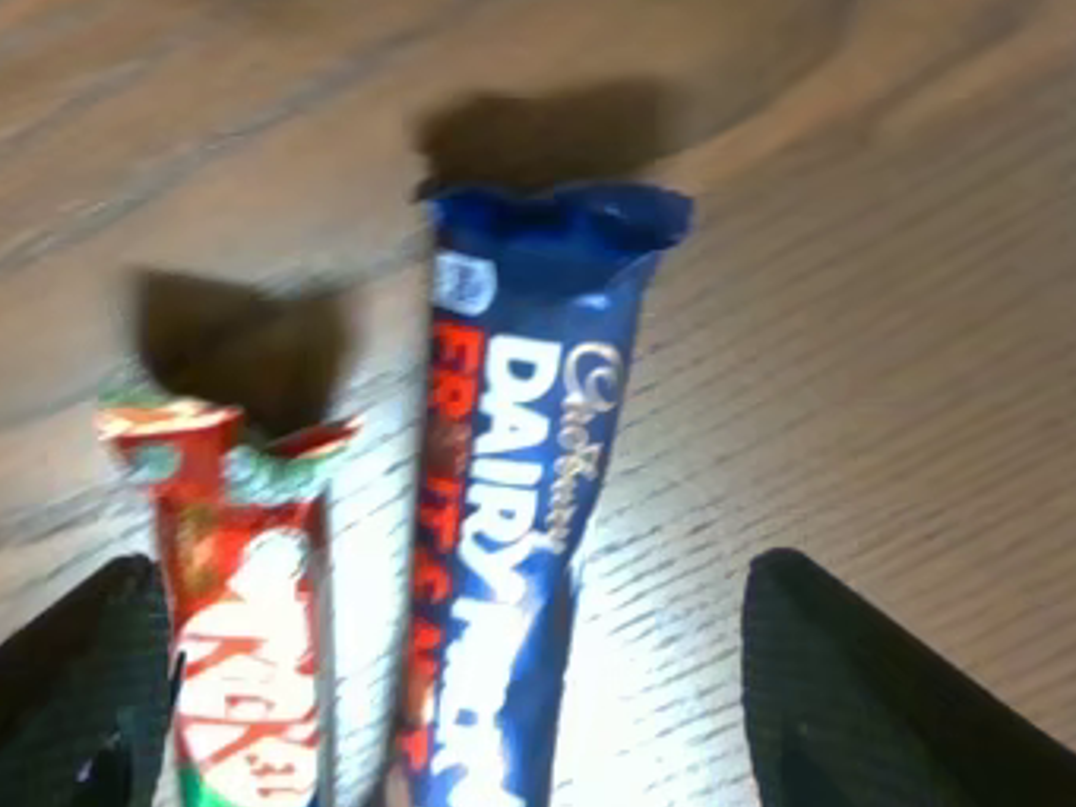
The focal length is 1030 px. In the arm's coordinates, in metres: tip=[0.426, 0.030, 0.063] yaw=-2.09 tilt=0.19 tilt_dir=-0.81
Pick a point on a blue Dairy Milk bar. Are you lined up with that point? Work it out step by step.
Blue Dairy Milk bar: pixel (517, 454)
Where the gripper would land: (423, 393)
Offset right in the image ≈ 0.013 m
Offset up in the image ≈ -0.007 m
Image right, in the arm's axes = (cos(yaw), sin(yaw)) = (cos(-2.09), sin(-2.09)) = (-0.496, -0.868)
Image up, in the arm's axes = (-sin(yaw), cos(yaw)) = (0.868, -0.496)
Move = offset right × image right + offset up × image up = 0.013 × (-0.496, -0.868) + (-0.007) × (0.868, -0.496) = (-0.013, -0.008) m
New position = tip + move = (0.426, 0.030) + (-0.013, -0.008) = (0.413, 0.022) m
Length of the move = √((-0.013)² + (-0.008)²) = 0.015 m
Lined up (within 0.02 m)? 0.015 < 0.02, so yes
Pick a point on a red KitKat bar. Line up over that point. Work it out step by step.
Red KitKat bar: pixel (245, 640)
Where the gripper would land: (423, 393)
Offset right in the image ≈ -0.027 m
Offset up in the image ≈ -0.039 m
Image right, in the arm's axes = (cos(yaw), sin(yaw)) = (cos(-2.09), sin(-2.09)) = (-0.496, -0.868)
Image up, in the arm's axes = (-sin(yaw), cos(yaw)) = (0.868, -0.496)
Move = offset right × image right + offset up × image up = -0.027 × (-0.496, -0.868) + (-0.039) × (0.868, -0.496) = (-0.020, 0.043) m
New position = tip + move = (0.426, 0.030) + (-0.020, 0.043) = (0.406, 0.073) m
Length of the move = √((-0.020)² + 0.043²) = 0.047 m
Lined up already (within 0.02 m)? 0.047 ≥ 0.02, so no
